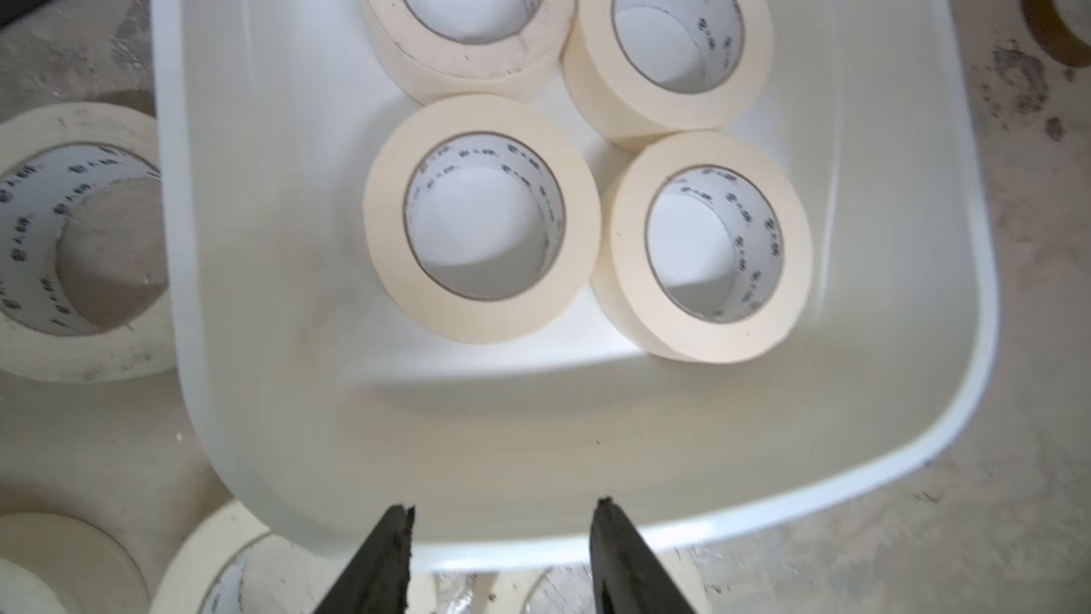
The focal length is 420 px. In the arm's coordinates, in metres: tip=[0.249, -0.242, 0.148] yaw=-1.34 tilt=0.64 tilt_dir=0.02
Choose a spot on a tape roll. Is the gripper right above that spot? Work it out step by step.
Tape roll: pixel (470, 141)
Going straight down, the gripper lands at: (471, 438)
Gap right in the picture ≈ -0.004 m
Gap up in the picture ≈ 0.141 m
Picture right, in the arm's axes = (cos(yaw), sin(yaw)) = (cos(-1.34), sin(-1.34)) = (0.229, -0.973)
Picture up, in the arm's axes = (-sin(yaw), cos(yaw)) = (0.973, 0.229)
Move = gap right * picture right + gap up * picture up = -0.004 * (0.229, -0.973) + 0.141 * (0.973, 0.229) = (0.136, 0.036) m
Target = tip + move = (0.249, -0.242) + (0.136, 0.036) = (0.385, -0.206) m
Distance to move = sqrt(0.136^2 + 0.036^2) = 0.141 m
Lined up (within 0.02 m)? 0.141 >= 0.02, so no
